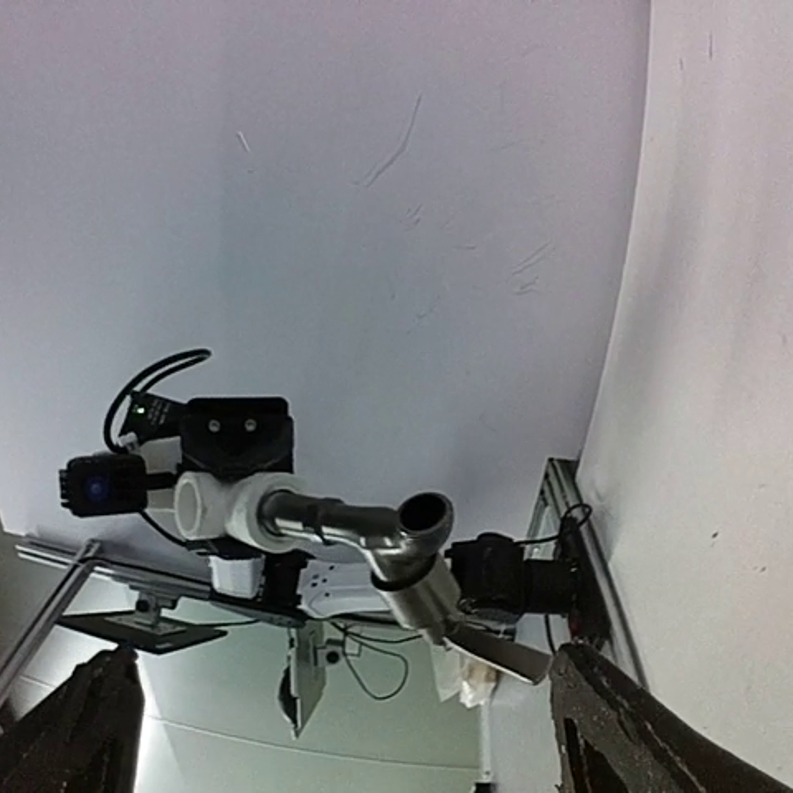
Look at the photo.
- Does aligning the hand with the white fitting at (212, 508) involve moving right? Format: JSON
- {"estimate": false}
